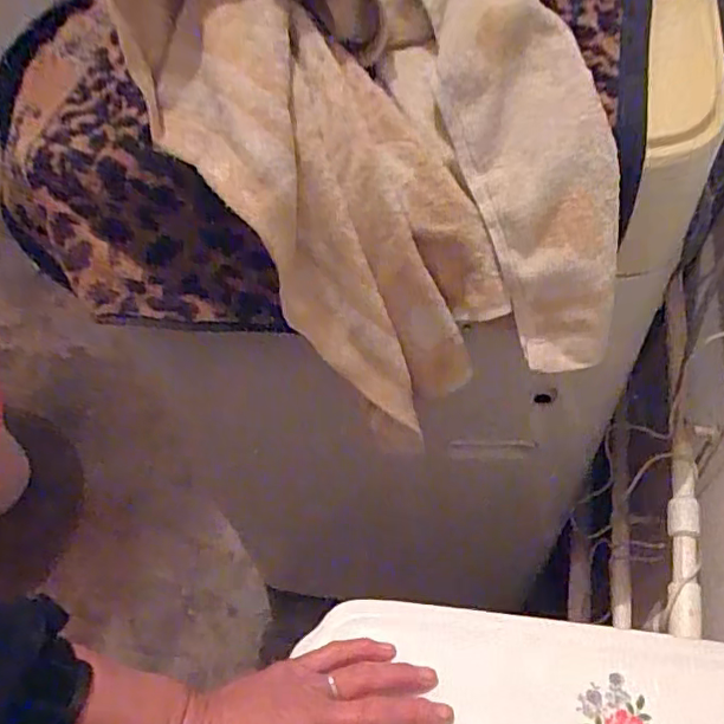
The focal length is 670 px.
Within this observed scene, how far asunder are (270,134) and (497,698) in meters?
0.35

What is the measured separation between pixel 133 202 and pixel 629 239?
0.33 metres

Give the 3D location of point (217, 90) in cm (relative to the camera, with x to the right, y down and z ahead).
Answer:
(-7.8, -14.6, 42.7)

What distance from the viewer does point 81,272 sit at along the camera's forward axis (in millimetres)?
503

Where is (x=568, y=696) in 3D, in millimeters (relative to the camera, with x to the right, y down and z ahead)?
(128, 206, 373)

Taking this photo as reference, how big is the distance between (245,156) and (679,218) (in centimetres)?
27.8

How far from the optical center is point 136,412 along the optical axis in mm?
1373

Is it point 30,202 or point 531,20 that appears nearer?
point 531,20

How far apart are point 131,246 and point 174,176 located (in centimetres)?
7.0

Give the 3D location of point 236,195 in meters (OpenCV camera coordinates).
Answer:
(-0.066, -0.085, 0.400)

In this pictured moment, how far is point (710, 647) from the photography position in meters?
0.39

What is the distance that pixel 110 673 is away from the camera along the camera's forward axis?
0.36m

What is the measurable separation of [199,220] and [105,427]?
99.0 cm

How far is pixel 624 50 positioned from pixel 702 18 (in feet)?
0.22

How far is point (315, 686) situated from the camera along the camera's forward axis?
1.200ft

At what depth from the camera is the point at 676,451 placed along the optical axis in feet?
2.02

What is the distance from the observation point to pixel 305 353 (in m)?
1.31

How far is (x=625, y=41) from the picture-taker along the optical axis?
0.46 metres

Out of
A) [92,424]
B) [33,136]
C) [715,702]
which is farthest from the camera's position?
[92,424]

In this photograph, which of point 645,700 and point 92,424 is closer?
point 645,700

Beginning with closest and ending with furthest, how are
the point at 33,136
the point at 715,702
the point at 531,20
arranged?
1. the point at 715,702
2. the point at 531,20
3. the point at 33,136

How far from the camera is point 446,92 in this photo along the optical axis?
0.43 metres

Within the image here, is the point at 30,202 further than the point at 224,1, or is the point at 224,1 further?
the point at 30,202
